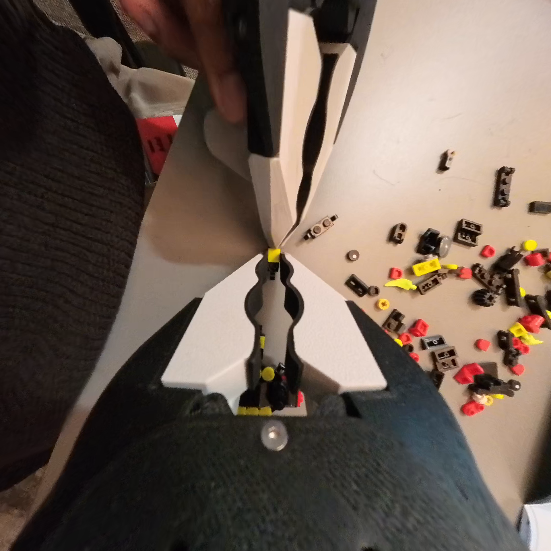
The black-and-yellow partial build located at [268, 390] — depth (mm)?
Roughly 147 millimeters

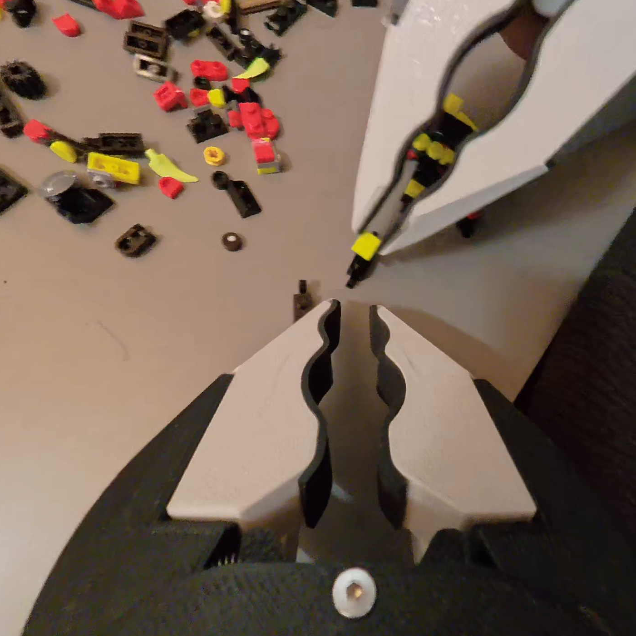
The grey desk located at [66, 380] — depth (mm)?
Roughly 145 millimeters

